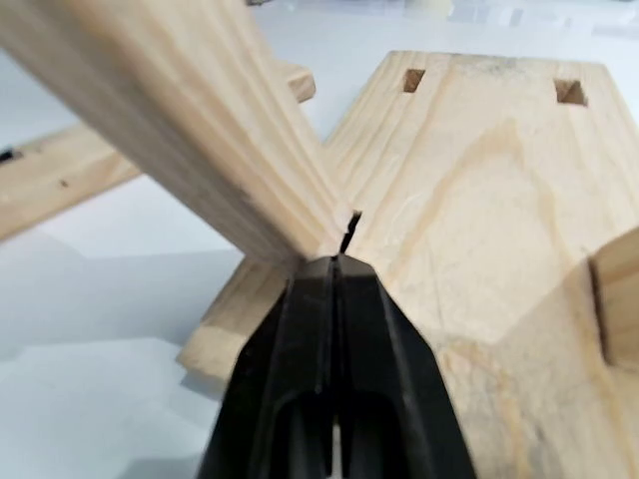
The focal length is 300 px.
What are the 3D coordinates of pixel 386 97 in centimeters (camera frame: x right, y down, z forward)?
(3.5, -8.7, 16.8)

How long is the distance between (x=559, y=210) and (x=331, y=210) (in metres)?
0.08

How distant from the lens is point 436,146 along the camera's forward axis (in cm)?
13.7

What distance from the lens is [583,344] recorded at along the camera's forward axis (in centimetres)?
8.3

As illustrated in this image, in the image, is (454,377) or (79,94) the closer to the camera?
(79,94)

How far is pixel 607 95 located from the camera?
0.521ft

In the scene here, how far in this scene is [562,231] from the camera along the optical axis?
10.6 centimetres

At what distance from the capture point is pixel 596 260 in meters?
0.10

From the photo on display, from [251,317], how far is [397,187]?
77 millimetres

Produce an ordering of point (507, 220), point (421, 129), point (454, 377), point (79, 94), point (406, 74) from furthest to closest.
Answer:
point (406, 74) → point (421, 129) → point (507, 220) → point (454, 377) → point (79, 94)

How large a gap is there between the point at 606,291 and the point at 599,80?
0.15 meters

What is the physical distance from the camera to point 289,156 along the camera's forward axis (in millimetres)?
82

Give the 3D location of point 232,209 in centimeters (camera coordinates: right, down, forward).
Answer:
(-2.3, -1.1, 7.6)

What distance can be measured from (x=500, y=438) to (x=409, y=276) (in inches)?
1.87

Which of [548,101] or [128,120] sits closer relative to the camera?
[128,120]

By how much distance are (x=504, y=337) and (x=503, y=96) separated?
136mm

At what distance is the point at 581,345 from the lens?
83 millimetres

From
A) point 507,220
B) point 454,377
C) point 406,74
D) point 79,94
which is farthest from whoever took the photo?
point 406,74

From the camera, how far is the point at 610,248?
9.1cm

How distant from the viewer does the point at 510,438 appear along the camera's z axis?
73mm

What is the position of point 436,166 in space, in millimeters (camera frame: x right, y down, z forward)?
(48, -37, 129)

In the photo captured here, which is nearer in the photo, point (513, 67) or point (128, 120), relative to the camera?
point (128, 120)

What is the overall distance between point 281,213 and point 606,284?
0.10 meters
